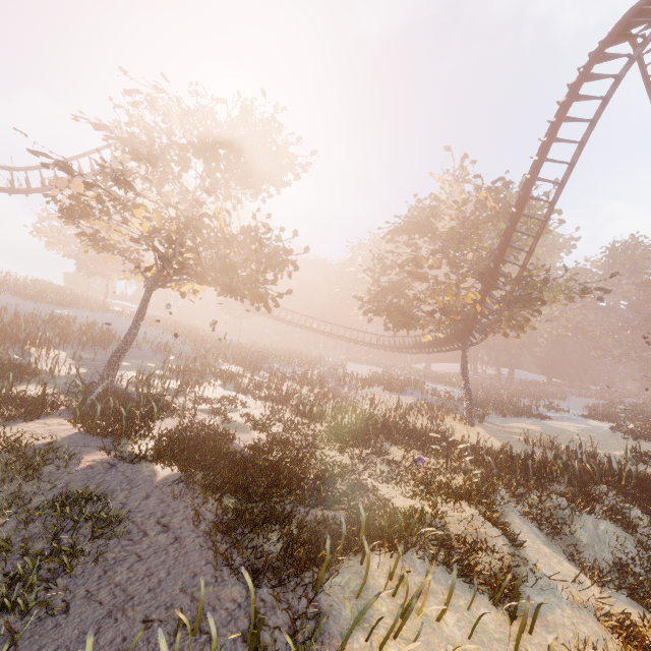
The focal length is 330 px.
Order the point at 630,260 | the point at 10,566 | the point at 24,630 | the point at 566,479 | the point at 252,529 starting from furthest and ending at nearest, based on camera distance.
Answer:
1. the point at 630,260
2. the point at 566,479
3. the point at 252,529
4. the point at 10,566
5. the point at 24,630

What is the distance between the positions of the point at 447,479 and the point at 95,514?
40.0 ft

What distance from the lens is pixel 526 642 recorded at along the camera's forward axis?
698cm

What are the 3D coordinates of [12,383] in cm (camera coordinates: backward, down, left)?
(-1305, 234, 1254)

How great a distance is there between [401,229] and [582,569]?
21403 mm

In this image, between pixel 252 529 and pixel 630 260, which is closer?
pixel 252 529

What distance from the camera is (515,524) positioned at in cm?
1105

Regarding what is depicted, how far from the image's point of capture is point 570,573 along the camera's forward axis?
30.2 feet

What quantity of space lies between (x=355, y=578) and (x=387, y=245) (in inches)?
2210

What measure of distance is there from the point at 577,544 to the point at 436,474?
17.0ft

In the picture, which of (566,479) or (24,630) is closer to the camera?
(24,630)

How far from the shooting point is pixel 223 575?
6.19 meters

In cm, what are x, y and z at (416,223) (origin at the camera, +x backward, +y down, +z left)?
(-2439, -766, -682)

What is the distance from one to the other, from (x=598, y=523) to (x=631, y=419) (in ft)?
107

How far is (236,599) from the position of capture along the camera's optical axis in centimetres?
569

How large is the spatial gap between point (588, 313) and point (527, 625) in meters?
77.0

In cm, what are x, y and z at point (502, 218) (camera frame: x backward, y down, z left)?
(-2391, -788, -1304)

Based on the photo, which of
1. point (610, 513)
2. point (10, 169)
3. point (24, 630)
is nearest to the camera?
point (24, 630)

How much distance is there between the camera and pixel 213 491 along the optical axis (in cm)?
906

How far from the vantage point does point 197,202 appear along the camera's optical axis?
13148mm

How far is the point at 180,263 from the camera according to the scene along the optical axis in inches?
582

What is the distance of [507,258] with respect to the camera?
19.3 m

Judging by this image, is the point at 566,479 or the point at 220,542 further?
the point at 566,479
